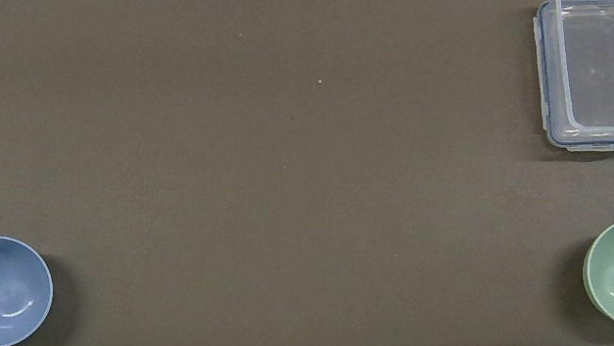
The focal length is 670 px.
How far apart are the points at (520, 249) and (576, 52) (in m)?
0.272
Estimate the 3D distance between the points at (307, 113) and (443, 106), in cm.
17.7
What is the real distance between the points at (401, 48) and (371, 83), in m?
0.062
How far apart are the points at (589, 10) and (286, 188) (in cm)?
46.7
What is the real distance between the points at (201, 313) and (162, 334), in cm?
5.6
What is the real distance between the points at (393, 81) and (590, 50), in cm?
26.5
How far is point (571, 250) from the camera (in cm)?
85.6
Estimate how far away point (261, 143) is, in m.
0.880
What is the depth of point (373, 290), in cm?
85.0
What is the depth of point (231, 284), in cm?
85.4
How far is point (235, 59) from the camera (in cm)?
88.9
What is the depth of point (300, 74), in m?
0.887
